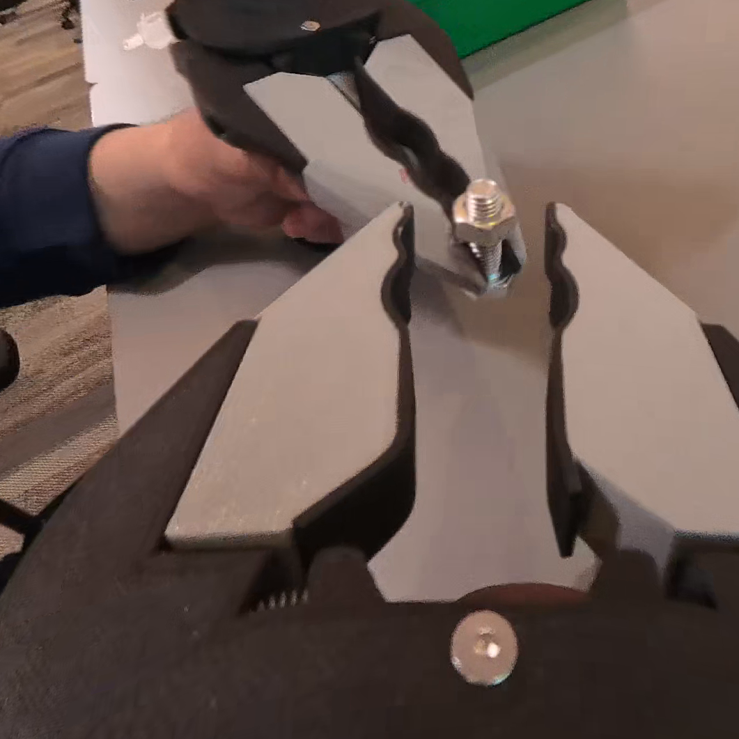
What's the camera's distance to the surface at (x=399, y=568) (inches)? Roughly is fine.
The surface at (x=399, y=568) sits about 8 inches away.
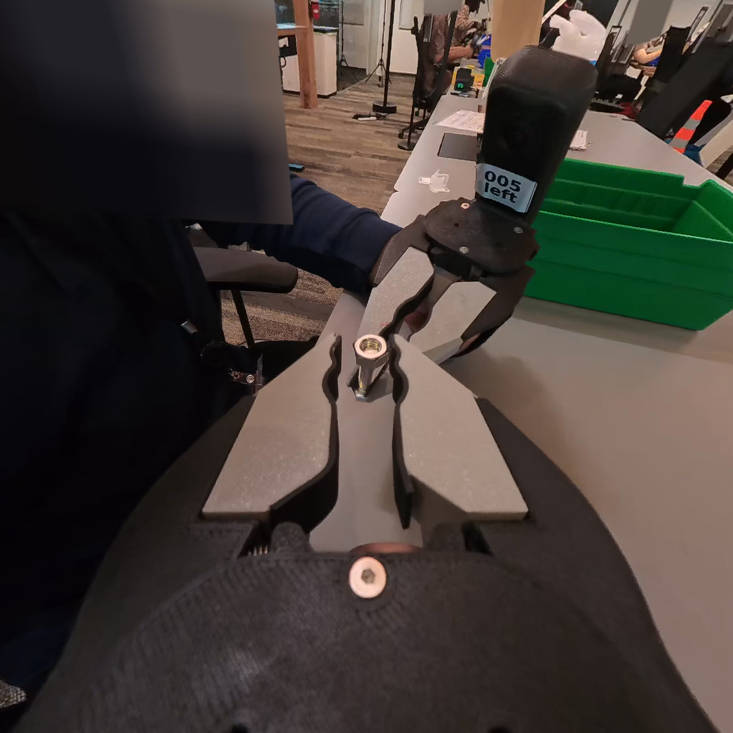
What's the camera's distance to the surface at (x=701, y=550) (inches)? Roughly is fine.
The surface at (x=701, y=550) sits about 8 inches away.
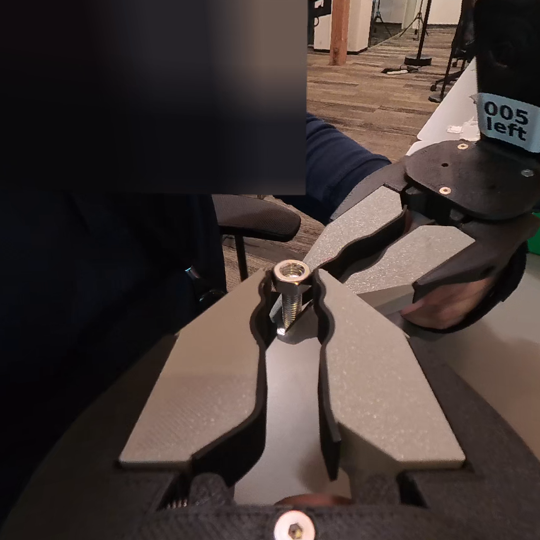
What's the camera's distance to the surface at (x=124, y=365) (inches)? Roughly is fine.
The surface at (x=124, y=365) sits about 12 inches away.
